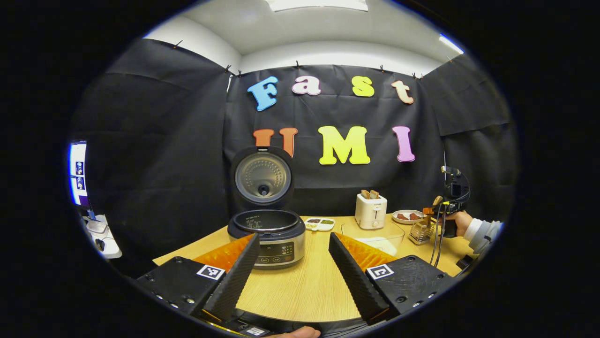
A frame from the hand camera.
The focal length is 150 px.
Question: Tell me whether point (296, 88) is closer to the camera than point (368, 167).
Answer: no

Question: Tell me whether point (250, 190) is closer to the camera than point (411, 132).
Answer: yes

Question: Tell me whether point (277, 124) is closer to the camera than point (380, 270).
Answer: no

Question: Along the viewing direction, how far away is point (291, 277), in metres?
Answer: 0.295 m

